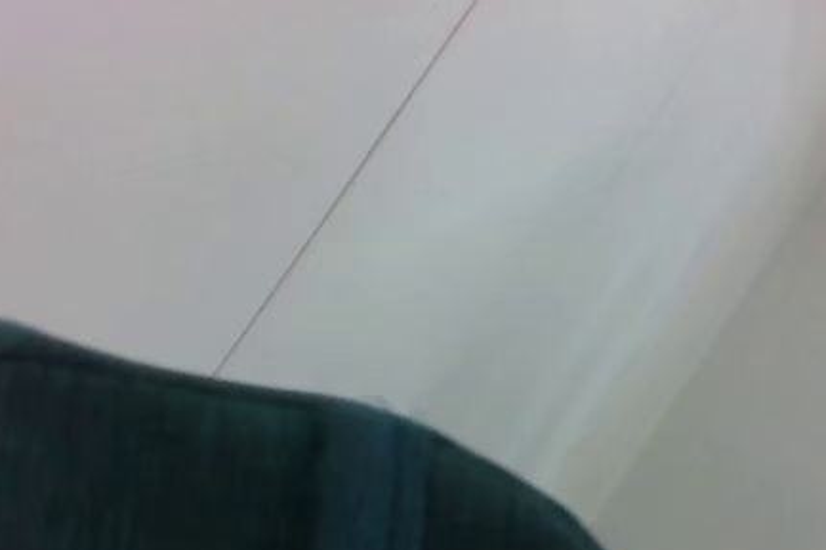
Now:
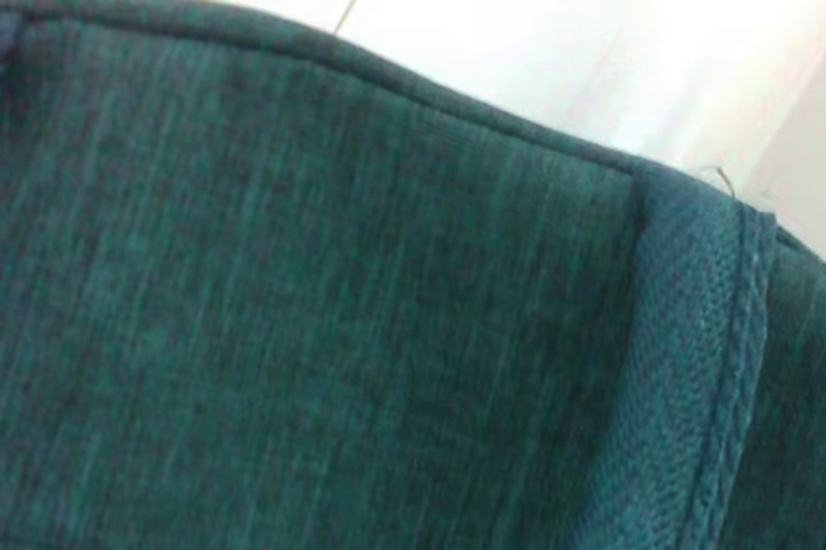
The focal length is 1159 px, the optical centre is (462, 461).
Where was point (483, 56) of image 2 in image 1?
[380, 352]
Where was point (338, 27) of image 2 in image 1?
[247, 330]
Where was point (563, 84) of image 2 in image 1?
[455, 376]
